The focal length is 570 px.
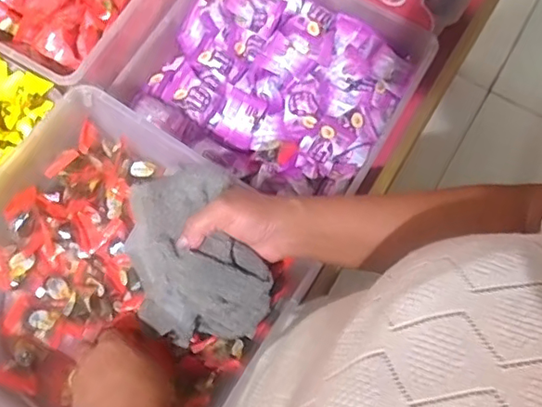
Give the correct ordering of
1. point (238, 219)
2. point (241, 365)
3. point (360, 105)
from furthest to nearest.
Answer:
1. point (360, 105)
2. point (241, 365)
3. point (238, 219)

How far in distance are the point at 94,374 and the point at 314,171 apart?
323mm

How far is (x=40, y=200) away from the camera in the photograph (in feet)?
1.927

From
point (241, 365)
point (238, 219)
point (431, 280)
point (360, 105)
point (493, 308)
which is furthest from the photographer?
point (360, 105)

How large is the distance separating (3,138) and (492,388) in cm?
49.1

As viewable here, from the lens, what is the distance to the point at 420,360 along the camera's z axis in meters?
0.277

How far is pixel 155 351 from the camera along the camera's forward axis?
23.24 inches

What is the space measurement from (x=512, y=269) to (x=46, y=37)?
55.0 cm

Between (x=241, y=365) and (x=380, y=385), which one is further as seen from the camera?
(x=241, y=365)

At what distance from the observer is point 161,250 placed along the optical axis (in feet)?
1.574

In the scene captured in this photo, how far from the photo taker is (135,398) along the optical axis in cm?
44.7

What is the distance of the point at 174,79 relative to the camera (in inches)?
26.37

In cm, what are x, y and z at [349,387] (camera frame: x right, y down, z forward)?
(3.9, 9.2, 28.8)

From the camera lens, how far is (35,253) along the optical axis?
0.592 m

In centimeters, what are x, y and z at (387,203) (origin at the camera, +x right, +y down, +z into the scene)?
(9.9, 0.0, 48.8)

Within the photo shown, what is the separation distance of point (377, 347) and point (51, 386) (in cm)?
41.4

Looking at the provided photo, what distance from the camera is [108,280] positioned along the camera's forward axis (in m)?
0.601

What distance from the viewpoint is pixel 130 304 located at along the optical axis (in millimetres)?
581

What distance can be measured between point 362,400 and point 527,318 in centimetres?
8.6

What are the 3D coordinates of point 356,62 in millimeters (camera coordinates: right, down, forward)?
(102, -167, 680)

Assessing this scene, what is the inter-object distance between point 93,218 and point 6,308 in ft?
0.417

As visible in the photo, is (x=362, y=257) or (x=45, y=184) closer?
(x=362, y=257)

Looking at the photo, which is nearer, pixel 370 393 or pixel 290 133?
pixel 370 393
